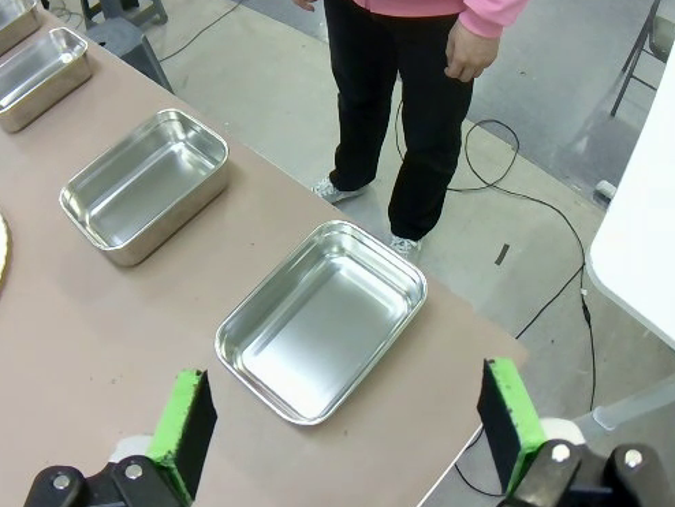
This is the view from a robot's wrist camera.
Give me the range from the camera to the point at (x=284, y=93). I need it in feet.
6.3
Work out which of the point at (x=433, y=231) and the point at (x=627, y=26) is closer to the camera.
point at (x=433, y=231)
Say the depth of the point at (x=261, y=209). I need it in feet.
1.8
